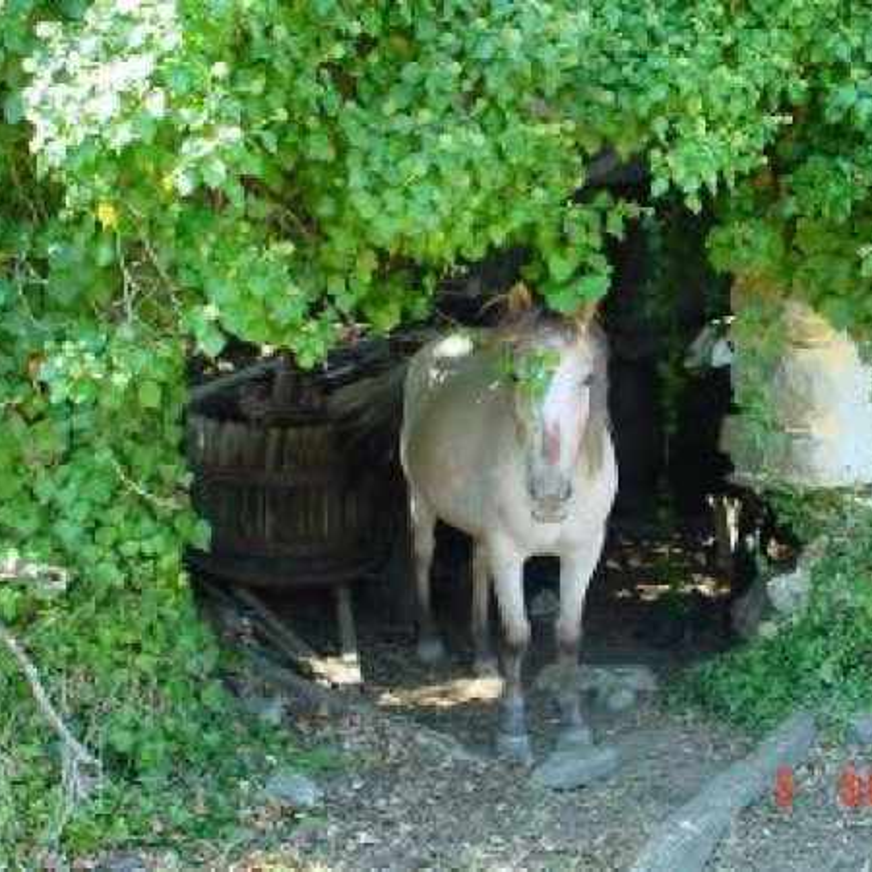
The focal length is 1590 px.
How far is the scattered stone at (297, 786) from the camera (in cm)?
623.0
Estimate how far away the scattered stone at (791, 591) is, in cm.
748.4
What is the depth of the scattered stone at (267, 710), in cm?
700.0
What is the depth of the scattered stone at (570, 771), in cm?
666.8
